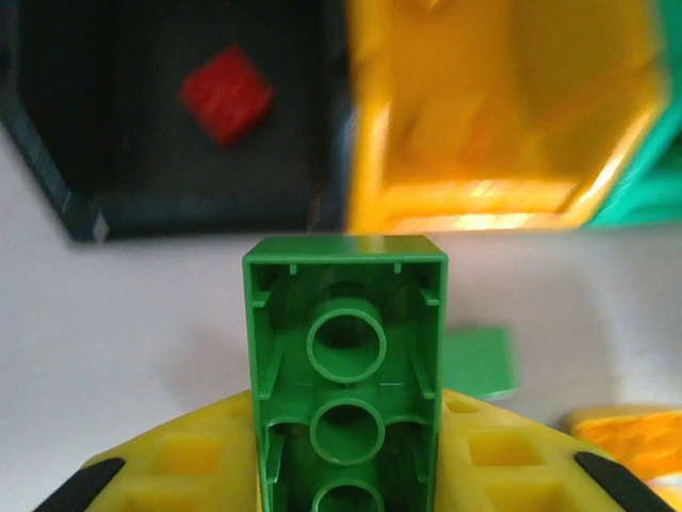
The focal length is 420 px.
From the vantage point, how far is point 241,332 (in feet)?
0.70

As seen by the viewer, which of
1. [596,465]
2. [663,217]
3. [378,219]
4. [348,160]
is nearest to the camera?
[596,465]

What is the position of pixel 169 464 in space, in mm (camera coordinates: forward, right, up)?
(63, -26, -32)

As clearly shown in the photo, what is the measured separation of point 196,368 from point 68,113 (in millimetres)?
126

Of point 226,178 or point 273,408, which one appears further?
point 226,178

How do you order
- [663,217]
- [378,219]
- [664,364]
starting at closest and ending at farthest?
[378,219]
[663,217]
[664,364]

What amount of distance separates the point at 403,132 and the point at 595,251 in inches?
5.19

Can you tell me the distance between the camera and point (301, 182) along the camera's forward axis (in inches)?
8.64

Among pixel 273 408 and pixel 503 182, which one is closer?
pixel 273 408

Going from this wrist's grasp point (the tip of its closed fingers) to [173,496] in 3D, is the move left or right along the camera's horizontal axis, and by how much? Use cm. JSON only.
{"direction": "left", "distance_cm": 2.4}

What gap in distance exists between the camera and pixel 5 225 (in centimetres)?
20.3

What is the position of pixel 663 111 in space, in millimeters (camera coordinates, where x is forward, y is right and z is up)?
(166, 129, 58)

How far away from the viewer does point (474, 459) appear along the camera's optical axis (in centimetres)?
6.8

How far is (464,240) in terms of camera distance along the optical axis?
0.763 feet

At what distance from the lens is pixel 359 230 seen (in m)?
0.19

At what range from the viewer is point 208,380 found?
8.24 inches

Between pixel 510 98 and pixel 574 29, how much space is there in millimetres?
47

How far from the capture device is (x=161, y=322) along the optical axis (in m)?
0.21

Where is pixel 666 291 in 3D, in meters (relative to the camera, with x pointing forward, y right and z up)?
(0.246, 0.193, -0.022)

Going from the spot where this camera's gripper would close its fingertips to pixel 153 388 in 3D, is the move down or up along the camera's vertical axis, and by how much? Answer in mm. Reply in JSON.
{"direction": "down", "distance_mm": 31}

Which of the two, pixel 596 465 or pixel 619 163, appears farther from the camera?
pixel 619 163

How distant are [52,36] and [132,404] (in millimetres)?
162

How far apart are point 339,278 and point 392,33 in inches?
7.95

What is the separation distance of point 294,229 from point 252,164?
0.05 meters

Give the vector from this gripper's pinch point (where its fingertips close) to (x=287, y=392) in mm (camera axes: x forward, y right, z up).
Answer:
(-14, -12, 9)

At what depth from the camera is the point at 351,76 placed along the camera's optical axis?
0.487 feet

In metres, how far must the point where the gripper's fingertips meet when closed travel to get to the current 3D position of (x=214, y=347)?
0.14
